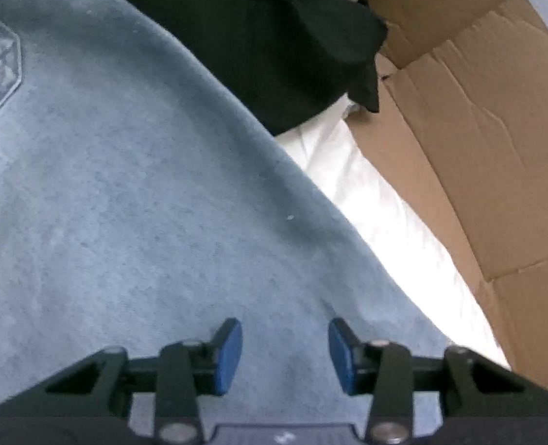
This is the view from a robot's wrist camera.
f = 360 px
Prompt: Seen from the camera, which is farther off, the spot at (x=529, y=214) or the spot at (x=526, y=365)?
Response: the spot at (x=526, y=365)

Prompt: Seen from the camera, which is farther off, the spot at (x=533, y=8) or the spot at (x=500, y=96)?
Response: the spot at (x=500, y=96)

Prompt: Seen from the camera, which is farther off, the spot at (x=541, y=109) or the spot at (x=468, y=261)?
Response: the spot at (x=468, y=261)

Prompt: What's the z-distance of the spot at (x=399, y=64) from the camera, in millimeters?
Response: about 368 mm

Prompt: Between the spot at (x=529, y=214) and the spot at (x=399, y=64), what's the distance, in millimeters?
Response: about 227 mm

